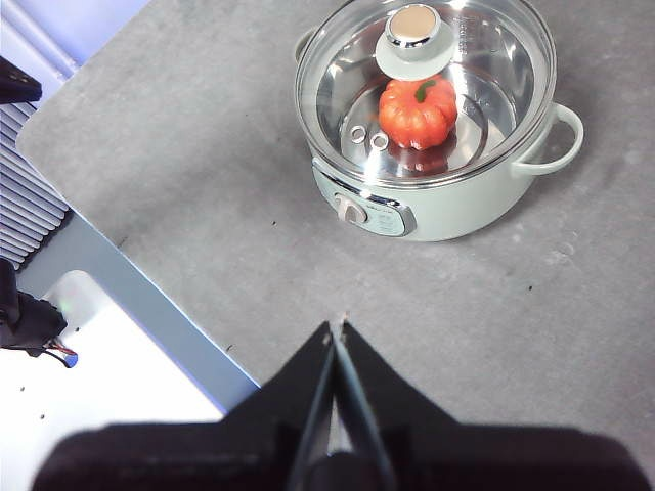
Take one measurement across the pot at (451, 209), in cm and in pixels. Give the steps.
Real size ~ 25.1 cm
Edge pixels: (299, 121), (580, 121)
Size in pixels = 580 - 299 = 281 px
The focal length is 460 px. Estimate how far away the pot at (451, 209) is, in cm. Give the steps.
Distance = focal length * real size / size in pixels = 460 * 25.1 / 281 = 41.1 cm
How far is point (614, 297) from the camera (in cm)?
44.9
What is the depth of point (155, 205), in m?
0.623
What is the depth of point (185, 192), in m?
0.620
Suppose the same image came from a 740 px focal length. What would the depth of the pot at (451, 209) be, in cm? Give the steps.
Distance = focal length * real size / size in pixels = 740 * 25.1 / 281 = 66.1 cm
